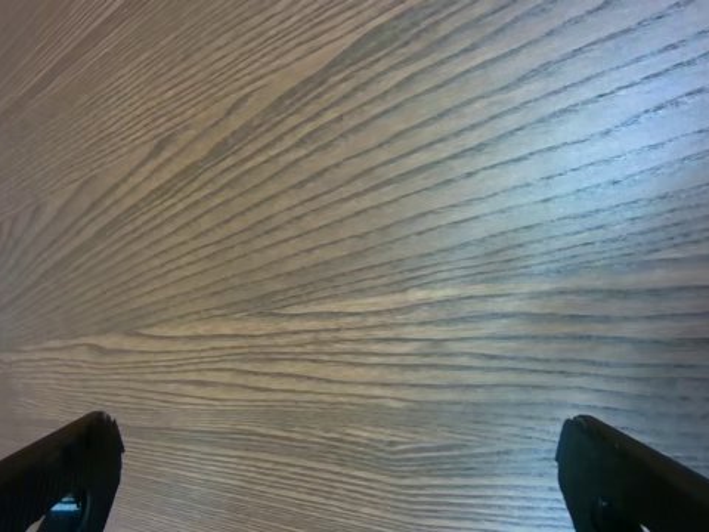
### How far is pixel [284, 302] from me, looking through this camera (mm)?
Approximately 265 millimeters.

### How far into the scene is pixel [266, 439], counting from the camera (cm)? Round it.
About 29 centimeters.

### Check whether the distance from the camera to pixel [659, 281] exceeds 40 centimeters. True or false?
False.

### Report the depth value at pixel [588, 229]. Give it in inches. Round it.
Its depth is about 7 inches.

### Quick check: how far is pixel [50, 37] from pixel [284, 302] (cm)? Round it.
Just about 29 centimeters.

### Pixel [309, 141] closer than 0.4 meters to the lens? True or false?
True.

